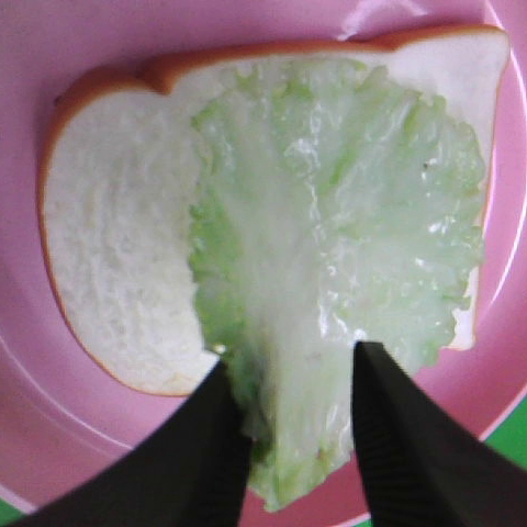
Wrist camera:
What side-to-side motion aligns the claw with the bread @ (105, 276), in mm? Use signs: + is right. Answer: -49
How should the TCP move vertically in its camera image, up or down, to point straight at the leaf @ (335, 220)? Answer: up
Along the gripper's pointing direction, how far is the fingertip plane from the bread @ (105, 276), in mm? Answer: 26
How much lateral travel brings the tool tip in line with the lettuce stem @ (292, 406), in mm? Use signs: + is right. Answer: -2
